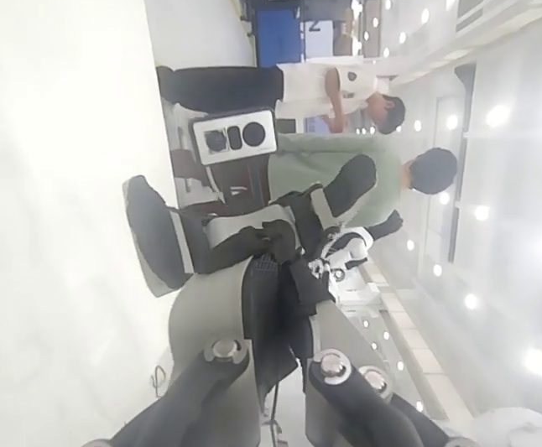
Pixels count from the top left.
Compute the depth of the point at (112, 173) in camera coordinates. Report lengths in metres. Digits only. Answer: 0.50
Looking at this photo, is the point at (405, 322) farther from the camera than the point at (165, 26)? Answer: Yep.
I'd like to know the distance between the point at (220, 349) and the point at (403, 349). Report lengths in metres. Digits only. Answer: 6.06
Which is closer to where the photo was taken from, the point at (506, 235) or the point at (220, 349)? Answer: point at (220, 349)
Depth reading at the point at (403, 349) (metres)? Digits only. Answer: 5.45
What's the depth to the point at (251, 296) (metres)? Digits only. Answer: 0.11
